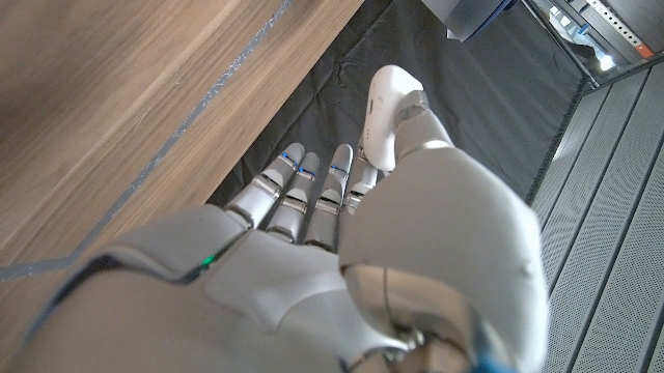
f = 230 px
front-most of the case near <386, 109>, pixel <85, 52>	case near <386, 109>
pixel <572, 252> z-depth (mm)	1295
3D dist pixel <88, 55> to the case near <386, 109> (mm)	244
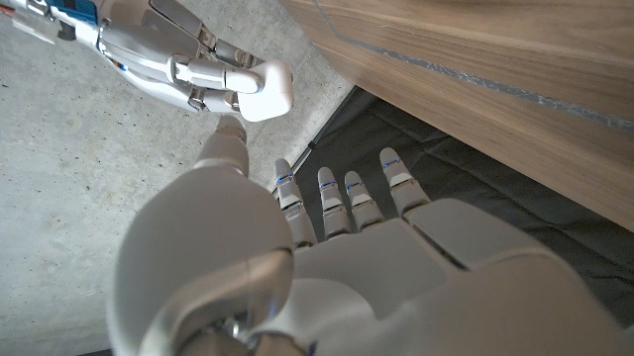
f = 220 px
front-most of pixel <393, 38>, the case near <265, 91>	case near <265, 91>
pixel <119, 50> z-depth (mm)	176
3D dist the case near <265, 91> to pixel <107, 191> (mm)	729
